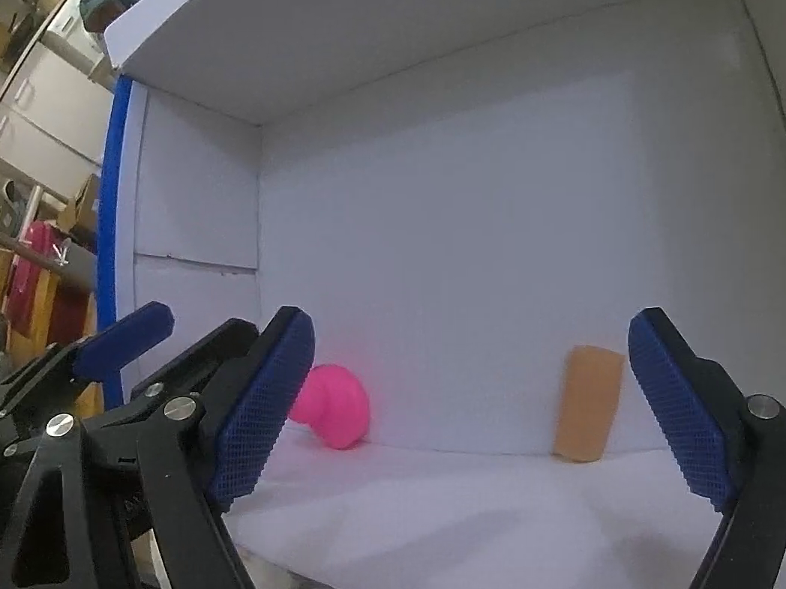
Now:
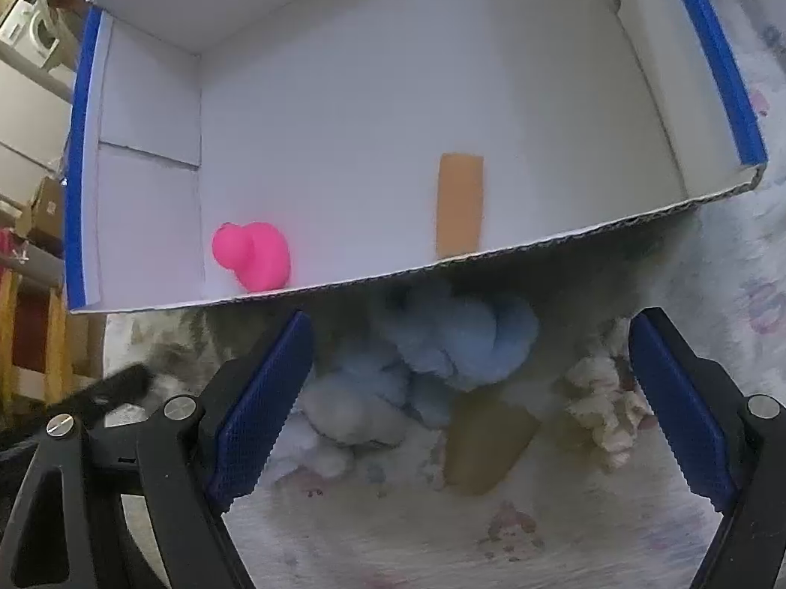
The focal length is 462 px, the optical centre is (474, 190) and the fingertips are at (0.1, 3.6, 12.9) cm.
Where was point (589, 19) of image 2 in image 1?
[766, 186]
